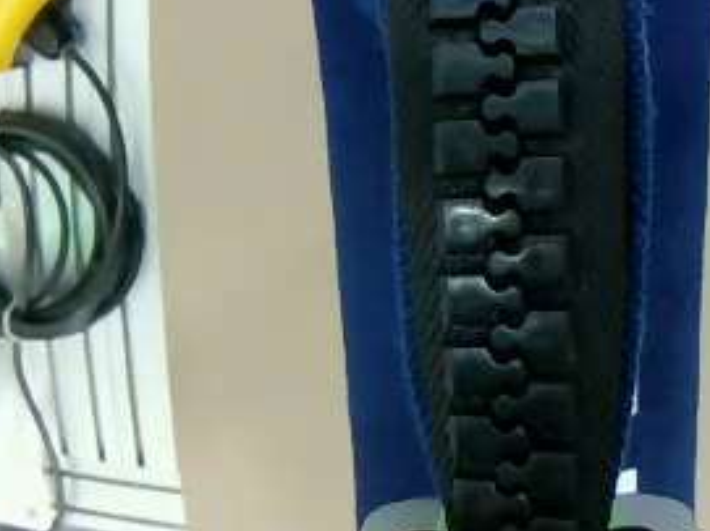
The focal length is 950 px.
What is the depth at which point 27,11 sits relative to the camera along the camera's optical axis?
51.2 centimetres

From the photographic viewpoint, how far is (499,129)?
0.094 m

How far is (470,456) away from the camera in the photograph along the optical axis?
101mm

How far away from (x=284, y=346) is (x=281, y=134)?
9.8 cm

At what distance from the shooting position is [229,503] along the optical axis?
474 mm

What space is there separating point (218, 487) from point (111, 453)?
0.198m

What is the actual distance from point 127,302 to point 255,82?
245 mm

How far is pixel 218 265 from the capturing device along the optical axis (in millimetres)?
433

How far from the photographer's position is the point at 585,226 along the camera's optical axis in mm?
93

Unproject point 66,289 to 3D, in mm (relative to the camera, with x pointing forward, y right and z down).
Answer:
(593, -185, 17)

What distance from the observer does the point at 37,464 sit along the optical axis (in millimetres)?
646

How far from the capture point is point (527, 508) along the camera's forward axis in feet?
0.331

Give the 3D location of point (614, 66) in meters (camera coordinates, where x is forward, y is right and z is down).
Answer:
(0.095, 0.027, -0.021)

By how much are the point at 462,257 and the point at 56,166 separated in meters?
0.522

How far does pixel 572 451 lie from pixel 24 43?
20.24 inches

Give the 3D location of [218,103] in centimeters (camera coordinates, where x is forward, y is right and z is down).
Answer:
(41.0, -6.0, -6.9)

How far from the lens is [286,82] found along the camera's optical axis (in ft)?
1.313
